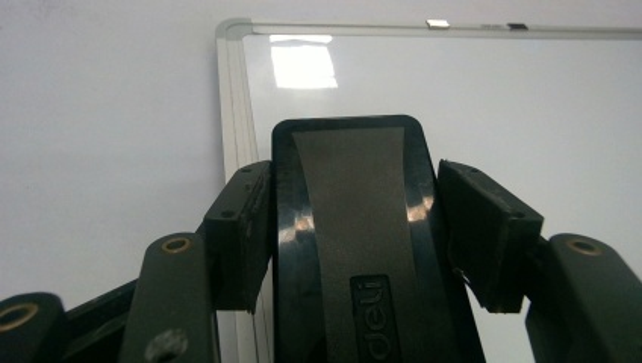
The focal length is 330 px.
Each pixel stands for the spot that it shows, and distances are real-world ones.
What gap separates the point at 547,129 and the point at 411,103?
0.307 ft

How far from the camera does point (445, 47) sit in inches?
9.86

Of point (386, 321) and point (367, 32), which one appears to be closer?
point (386, 321)

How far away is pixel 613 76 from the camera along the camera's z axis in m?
0.27

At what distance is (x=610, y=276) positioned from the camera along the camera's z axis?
57mm

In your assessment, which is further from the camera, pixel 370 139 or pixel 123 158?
pixel 123 158

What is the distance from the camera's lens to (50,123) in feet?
0.56

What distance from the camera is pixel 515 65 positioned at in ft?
0.83

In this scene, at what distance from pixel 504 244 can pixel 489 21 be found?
1.007 ft

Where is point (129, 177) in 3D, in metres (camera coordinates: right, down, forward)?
(-0.093, -0.001, 0.159)

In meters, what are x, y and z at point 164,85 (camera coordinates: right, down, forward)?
(-0.093, -0.057, 0.196)

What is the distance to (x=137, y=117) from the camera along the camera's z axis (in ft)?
0.59

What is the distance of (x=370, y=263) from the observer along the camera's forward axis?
80 millimetres

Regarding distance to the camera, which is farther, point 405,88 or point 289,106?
point 405,88

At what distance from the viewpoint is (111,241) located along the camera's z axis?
5.54 inches

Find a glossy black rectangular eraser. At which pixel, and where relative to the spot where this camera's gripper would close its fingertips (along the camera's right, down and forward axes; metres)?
(352, 227), offset (-0.002, 0.006, -0.027)

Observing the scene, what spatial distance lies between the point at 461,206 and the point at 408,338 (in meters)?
0.04

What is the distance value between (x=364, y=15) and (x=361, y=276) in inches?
10.08
